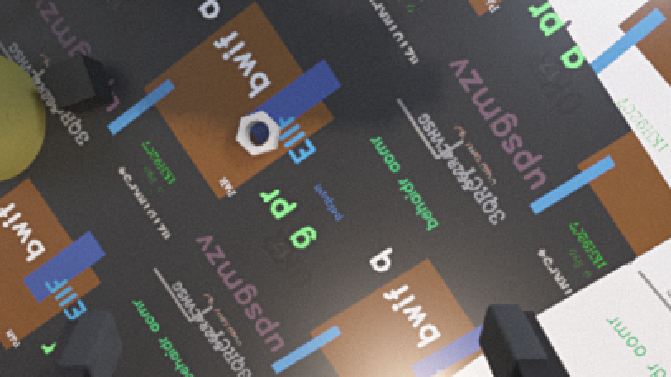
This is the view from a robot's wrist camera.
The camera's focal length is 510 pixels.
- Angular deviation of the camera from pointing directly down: 3°
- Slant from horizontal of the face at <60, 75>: 0°
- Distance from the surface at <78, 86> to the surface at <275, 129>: 10.0 cm
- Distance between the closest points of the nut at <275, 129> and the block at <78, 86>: 7.2 cm
